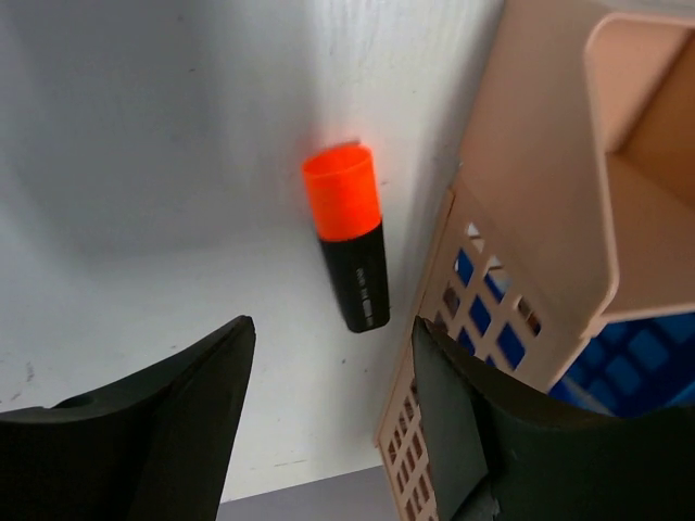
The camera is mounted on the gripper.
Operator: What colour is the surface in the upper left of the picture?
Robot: White or pale grey
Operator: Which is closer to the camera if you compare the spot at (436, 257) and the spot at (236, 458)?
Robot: spot at (436, 257)
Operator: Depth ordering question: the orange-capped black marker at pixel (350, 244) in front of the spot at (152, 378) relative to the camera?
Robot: No
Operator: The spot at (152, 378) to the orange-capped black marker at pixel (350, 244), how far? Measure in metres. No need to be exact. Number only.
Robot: 0.11
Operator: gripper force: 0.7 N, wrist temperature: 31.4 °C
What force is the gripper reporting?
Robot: 0.7 N
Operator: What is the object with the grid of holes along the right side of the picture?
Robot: A peach-coloured plastic basket
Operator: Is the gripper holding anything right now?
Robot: No, nothing
